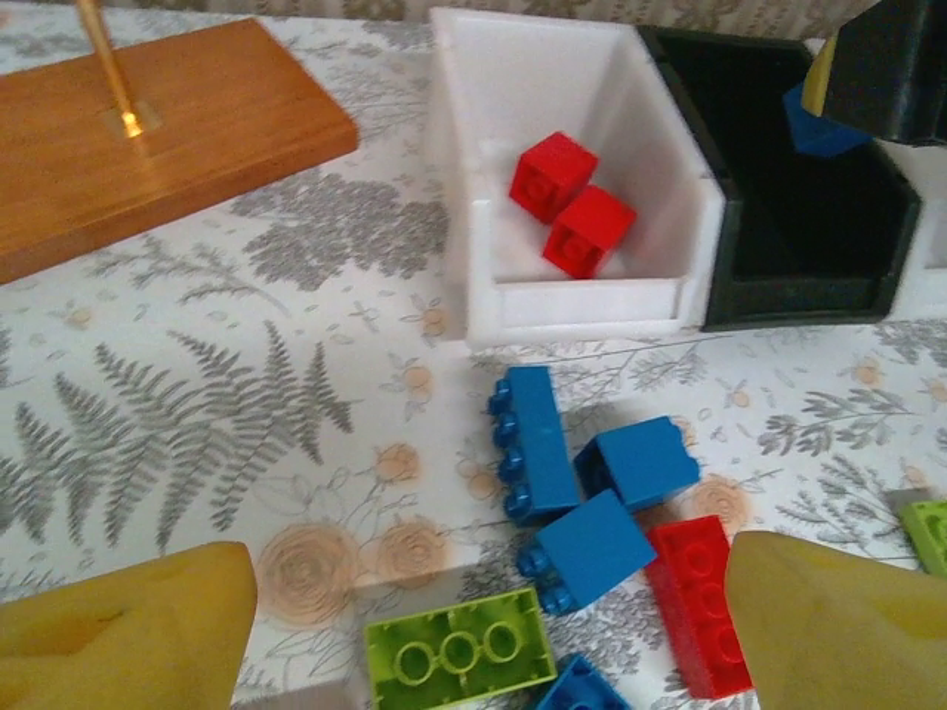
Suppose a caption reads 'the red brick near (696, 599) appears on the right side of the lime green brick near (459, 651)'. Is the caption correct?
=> Yes.
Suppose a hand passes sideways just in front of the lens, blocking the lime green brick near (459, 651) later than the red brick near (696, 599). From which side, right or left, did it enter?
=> Right.
